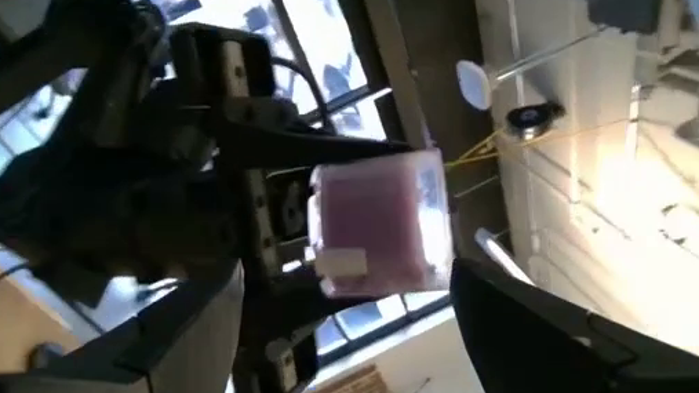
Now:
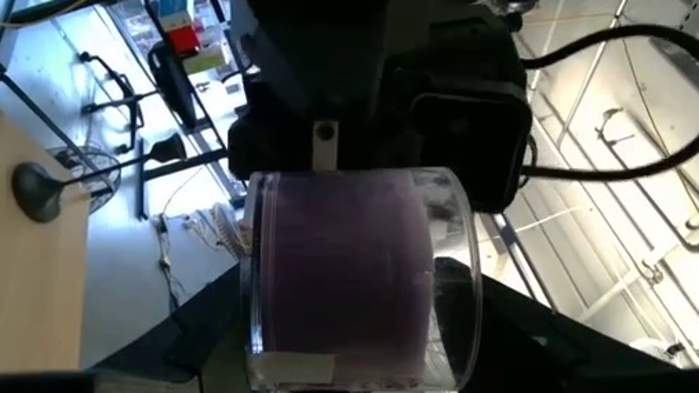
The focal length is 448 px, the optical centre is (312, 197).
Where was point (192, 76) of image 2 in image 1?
hidden
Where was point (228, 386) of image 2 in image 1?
on the gripper
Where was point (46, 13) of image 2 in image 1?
hidden
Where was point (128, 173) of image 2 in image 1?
hidden
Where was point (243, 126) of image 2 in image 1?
moved
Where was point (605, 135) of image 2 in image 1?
[670, 234]
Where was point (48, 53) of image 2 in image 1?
hidden
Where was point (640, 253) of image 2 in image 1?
out of view
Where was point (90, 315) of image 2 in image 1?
out of view
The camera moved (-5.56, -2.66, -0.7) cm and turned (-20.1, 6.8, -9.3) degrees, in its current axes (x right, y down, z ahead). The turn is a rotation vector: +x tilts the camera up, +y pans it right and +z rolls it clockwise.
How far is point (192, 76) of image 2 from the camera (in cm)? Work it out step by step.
In image 1: hidden, so can't triangulate
Estimated depth: about 243.8 cm
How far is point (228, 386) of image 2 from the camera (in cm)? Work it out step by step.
In image 1: it moves with the camera, so can't triangulate
Estimated depth: about 7.2 cm
